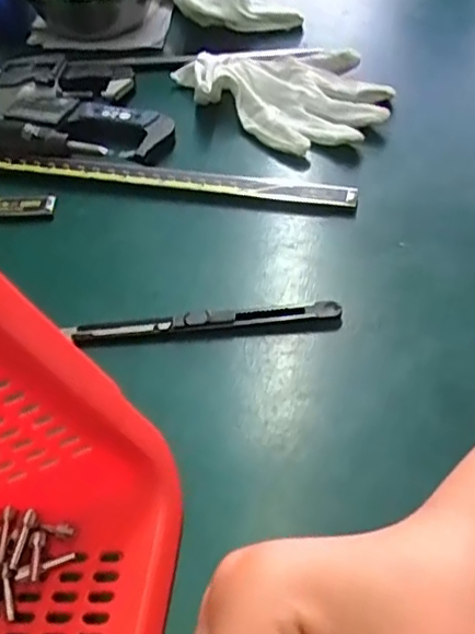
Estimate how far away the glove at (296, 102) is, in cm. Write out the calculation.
Opposite edges: (193, 97), (395, 95)
Real size ≈ 14.6 cm
Size in the image = √((395 - 193)² + (97 - 95)²) = 202 px
Focal length ≈ 650 px
Depth = focal length × real size / size in the image = 650 × 14.6 / 202 = 47.0 cm
